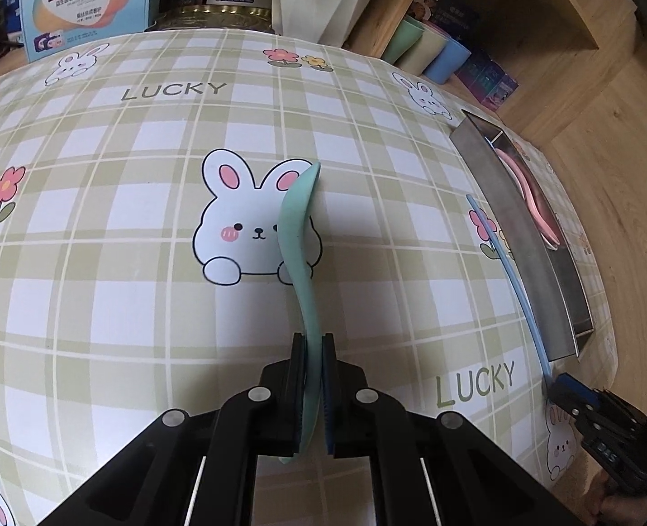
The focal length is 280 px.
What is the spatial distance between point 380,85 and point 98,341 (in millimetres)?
363

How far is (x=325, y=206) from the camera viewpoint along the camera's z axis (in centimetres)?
17.1

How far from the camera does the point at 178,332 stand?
0.112m

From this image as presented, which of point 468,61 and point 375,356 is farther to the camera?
point 468,61

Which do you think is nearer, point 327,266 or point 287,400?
point 287,400

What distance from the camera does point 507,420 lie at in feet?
0.500

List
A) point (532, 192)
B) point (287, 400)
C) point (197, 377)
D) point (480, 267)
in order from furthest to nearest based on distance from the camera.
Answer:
point (532, 192) > point (480, 267) > point (197, 377) > point (287, 400)

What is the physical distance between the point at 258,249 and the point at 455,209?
0.173 m

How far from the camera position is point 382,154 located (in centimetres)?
21.7

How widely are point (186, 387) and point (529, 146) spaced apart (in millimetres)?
726

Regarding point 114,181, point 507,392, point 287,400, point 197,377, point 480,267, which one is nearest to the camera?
point 287,400

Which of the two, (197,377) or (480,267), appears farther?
(480,267)

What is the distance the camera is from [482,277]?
0.650 feet

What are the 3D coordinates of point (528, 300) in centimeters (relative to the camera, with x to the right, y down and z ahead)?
(20.0, 3.5, 21.6)

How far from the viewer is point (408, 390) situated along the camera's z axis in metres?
0.138

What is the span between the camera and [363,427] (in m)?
0.069

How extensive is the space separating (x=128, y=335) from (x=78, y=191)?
100mm

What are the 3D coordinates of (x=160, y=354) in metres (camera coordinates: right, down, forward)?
(-0.073, 0.041, 0.105)

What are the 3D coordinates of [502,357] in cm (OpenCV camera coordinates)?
(13.9, 7.2, 17.4)

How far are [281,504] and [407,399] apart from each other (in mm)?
87

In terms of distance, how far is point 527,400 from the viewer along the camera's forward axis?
0.167m

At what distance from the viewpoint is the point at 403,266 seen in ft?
0.565

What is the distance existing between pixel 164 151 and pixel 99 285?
0.095 metres
